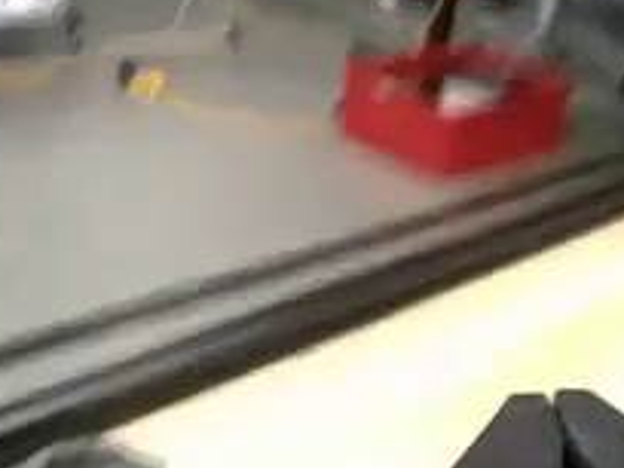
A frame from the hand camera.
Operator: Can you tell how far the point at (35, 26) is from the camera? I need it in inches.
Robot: 134.5 inches
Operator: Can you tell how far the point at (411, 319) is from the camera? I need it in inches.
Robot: 19.8 inches
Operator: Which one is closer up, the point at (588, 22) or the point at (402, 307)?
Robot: the point at (402, 307)
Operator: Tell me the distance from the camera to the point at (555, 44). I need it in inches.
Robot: 137.7 inches
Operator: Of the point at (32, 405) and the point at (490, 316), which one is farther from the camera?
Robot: the point at (490, 316)
